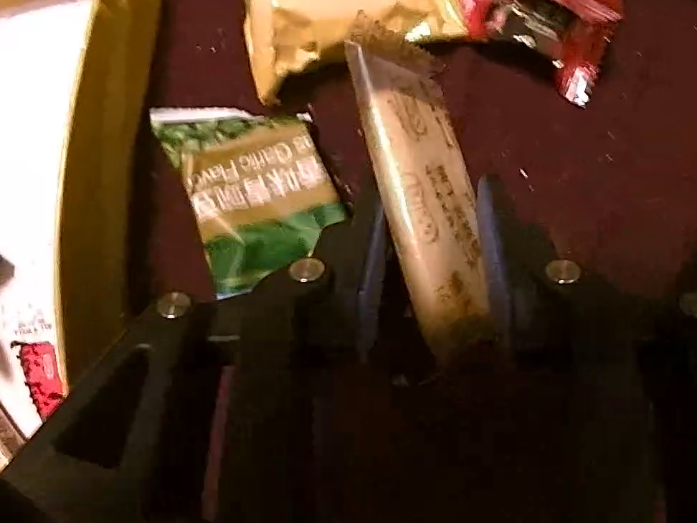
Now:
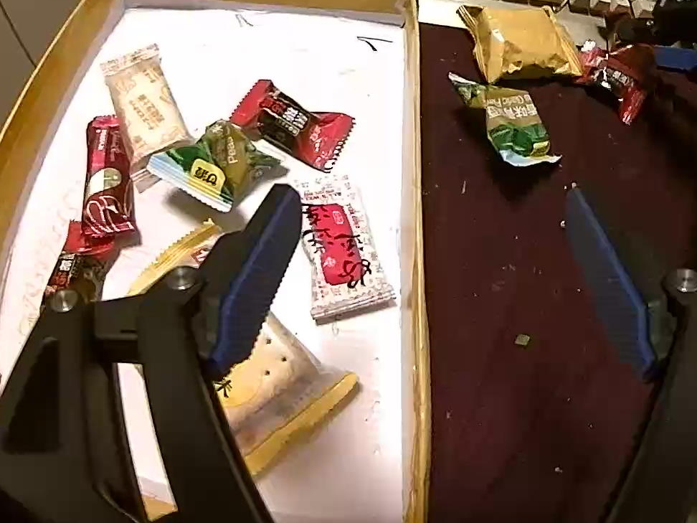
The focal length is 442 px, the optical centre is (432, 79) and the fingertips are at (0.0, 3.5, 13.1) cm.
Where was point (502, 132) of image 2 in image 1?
[225, 249]
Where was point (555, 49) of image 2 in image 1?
out of view
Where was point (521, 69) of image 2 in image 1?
[321, 57]
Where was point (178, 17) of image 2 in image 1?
out of view
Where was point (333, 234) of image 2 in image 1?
[45, 392]
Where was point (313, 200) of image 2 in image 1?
[26, 335]
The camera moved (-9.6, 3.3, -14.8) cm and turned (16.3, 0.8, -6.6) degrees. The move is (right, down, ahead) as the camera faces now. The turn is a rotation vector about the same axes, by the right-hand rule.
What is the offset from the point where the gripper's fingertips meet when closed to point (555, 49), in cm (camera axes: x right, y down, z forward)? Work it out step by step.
In image 1: out of view, so can't triangulate
Depth by eye ≈ 28.9 cm
Right of the camera ≈ 8.3 cm
Down from the camera ≈ -2.1 cm
From the fingertips = (right, down, depth) - fingertips = (8.3, -2.1, 28.9) - (0.0, 3.5, 13.1) = (8.3, -5.6, 15.8) cm
Would the fingertips close on that exact spot? no
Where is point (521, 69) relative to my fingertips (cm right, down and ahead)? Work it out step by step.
In image 1: (321, 57)
Lens distortion: small
Corrected for the turn = (321, 57) rotated by (-16.3, -0.8, 6.6) degrees = (308, 171)
Shift in x = 308 - 521 = -213 px
Pixels from centre = 308 - 432 = -124 px
Depth = (focal length · move right - pixels from centre · move ahead) / shift = (442 · (-9.6) - (-124) · (-14.8)) / (-213) = (-4243.2 - 1835.2) / (-213) = -6078.4 / (-213) = 28.5 cm
Right of the camera = (x - centre x) · depth / focal length = (521 - 432) · 28.5 / 442 = 5.7 cm
Down from the camera = (y - centre y) · depth / focal length = (69 - 79) · 28.5 / 442 = -0.6 cm
From the fingertips = (right, down, depth) - fingertips = (5.7, -0.6, 28.5) - (0.0, 3.5, 13.1) = (5.7, -4.1, 15.4) cm
Would the fingertips close on that exact spot? no
